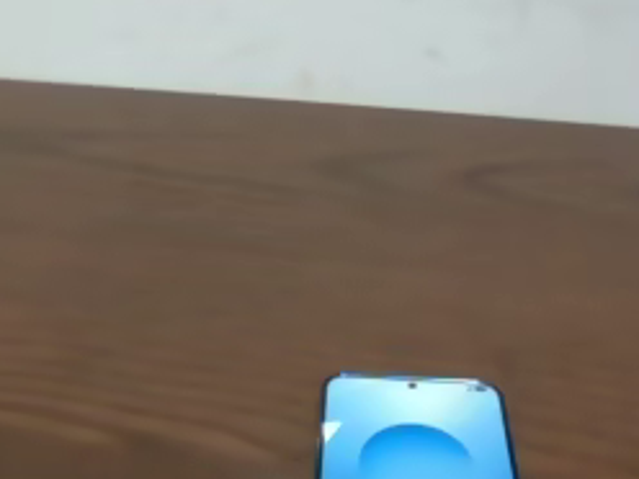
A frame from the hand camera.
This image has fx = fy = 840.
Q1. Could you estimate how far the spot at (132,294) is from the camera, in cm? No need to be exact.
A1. 41 centimeters

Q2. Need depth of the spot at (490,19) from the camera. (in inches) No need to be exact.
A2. 23 inches

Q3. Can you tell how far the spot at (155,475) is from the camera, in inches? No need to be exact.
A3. 12 inches

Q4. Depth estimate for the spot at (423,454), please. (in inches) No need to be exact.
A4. 12 inches

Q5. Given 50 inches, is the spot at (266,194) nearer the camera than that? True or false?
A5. true

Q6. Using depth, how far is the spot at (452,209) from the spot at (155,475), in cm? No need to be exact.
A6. 25 centimeters

